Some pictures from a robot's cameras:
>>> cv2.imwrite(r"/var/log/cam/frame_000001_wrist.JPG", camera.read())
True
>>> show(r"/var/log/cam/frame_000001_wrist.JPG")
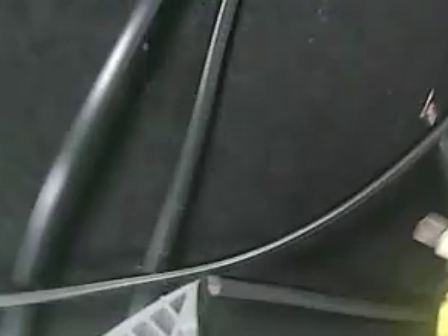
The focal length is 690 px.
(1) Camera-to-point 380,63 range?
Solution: 0.169 meters
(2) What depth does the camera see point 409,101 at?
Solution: 0.170 meters
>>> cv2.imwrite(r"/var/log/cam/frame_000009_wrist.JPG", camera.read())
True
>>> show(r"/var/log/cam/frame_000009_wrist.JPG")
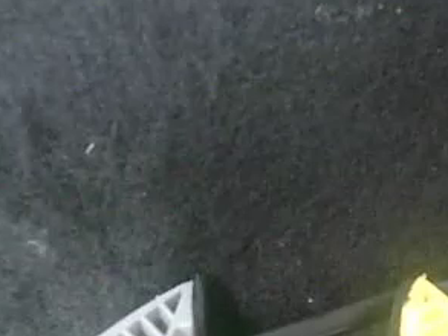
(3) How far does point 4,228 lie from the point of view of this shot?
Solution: 0.145 meters
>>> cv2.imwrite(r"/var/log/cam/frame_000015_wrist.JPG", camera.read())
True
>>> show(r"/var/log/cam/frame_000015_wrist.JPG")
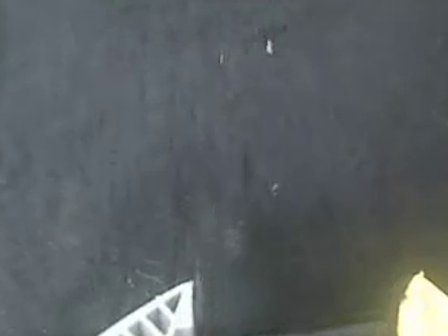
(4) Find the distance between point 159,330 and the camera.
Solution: 0.119 meters
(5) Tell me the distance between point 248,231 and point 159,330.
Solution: 0.046 meters
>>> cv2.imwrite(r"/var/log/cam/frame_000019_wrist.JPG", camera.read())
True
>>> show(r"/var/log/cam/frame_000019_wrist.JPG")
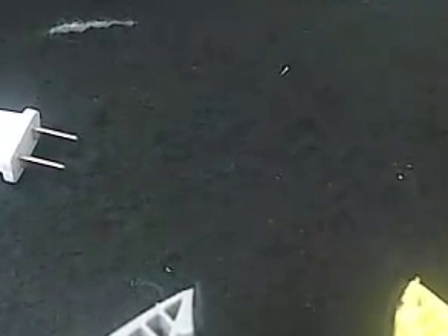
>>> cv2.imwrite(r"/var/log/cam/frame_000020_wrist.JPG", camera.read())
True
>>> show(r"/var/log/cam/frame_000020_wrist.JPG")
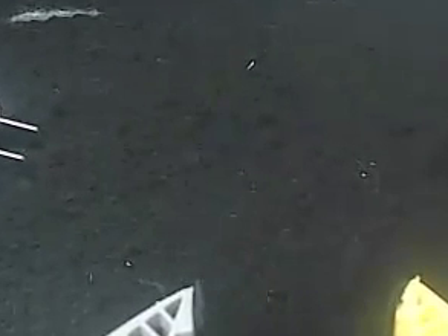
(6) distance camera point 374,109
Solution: 0.263 meters
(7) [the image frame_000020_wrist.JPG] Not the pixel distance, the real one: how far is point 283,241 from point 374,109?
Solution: 0.073 meters
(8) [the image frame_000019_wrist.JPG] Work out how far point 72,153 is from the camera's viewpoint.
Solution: 0.244 meters
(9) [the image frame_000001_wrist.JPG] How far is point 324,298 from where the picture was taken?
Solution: 0.172 meters
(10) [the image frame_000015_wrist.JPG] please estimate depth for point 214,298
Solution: 0.157 meters
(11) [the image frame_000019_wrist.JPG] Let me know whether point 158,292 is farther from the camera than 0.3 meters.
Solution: no
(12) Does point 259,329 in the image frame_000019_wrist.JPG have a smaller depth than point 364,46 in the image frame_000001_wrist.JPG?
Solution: no
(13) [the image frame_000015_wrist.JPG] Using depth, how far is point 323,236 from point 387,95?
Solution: 0.037 meters
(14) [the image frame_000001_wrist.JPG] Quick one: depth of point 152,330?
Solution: 0.116 meters
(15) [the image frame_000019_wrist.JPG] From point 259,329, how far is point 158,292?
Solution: 0.032 meters
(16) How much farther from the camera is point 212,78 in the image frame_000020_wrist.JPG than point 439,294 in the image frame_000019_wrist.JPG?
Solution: 0.058 meters
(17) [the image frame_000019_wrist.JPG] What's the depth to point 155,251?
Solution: 0.219 meters
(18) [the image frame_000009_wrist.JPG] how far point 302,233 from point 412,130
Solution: 0.030 meters
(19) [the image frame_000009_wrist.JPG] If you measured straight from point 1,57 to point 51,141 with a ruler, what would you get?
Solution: 0.019 meters
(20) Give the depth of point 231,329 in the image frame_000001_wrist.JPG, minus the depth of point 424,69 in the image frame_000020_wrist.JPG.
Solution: -0.108 meters
